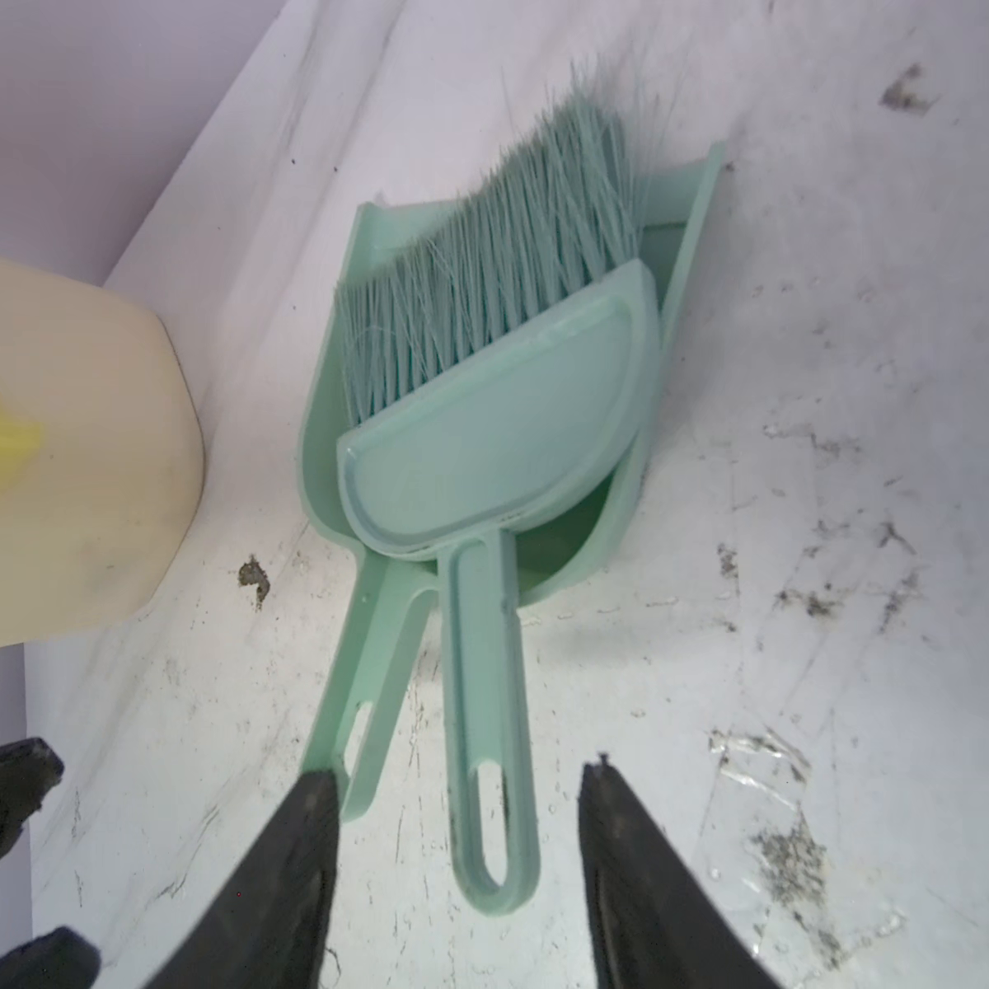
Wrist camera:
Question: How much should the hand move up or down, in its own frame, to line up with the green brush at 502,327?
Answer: up: 5.0 centimetres

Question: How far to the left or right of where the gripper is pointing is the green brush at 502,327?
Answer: right: 1.7 centimetres

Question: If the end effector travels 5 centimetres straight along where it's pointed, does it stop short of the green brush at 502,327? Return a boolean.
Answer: true

